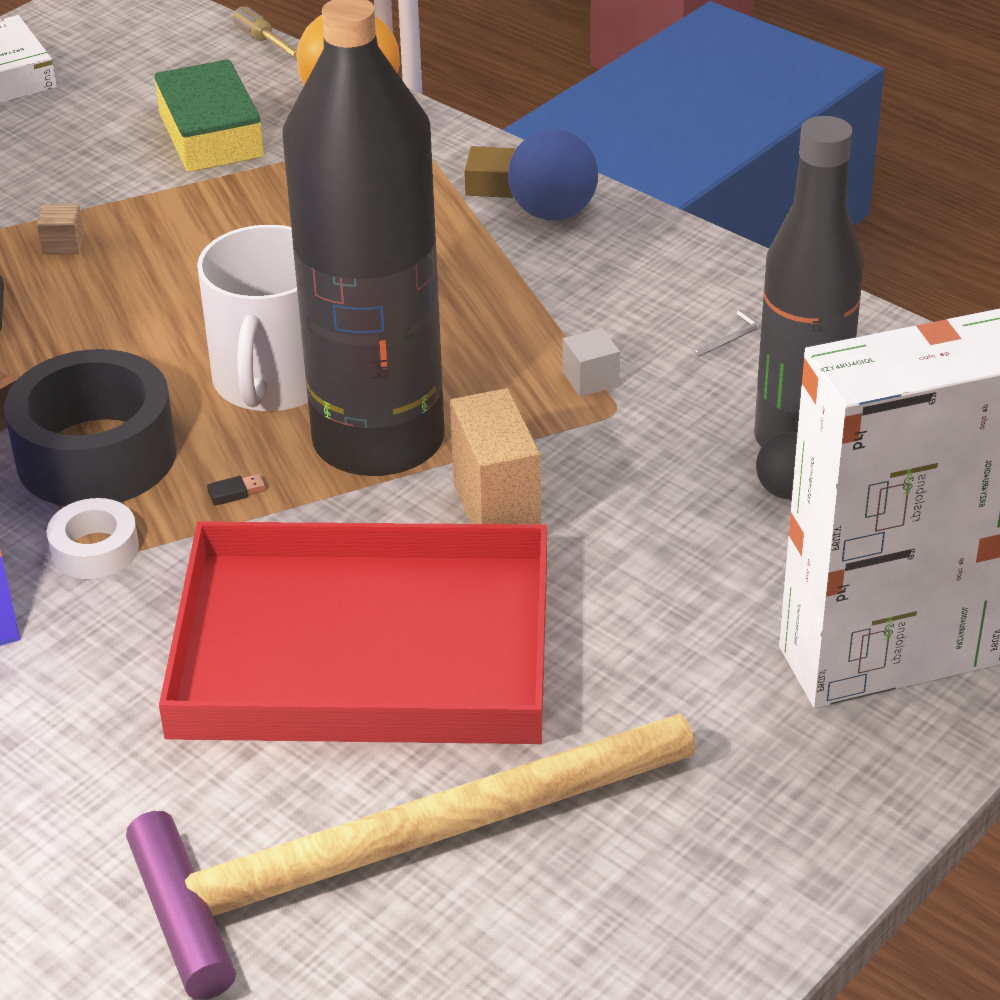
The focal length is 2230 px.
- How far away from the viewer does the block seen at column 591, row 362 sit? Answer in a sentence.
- The depth is 4.9 ft.
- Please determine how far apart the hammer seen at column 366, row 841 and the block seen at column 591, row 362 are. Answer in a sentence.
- The distance is about 1.4 ft.
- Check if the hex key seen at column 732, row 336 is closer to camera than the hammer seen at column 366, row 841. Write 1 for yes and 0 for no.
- 0
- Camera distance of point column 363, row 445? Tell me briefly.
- About 4.7 ft from the camera.
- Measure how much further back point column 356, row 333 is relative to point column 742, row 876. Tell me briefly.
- About 0.6 ft.
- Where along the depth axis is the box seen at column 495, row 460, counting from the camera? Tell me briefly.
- Estimated at 4.4 ft.
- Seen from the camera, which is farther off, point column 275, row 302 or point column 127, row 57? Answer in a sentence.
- Point column 127, row 57 is further away.
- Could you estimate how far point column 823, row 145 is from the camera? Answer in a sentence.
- Point column 823, row 145 sits about 4.3 ft away.
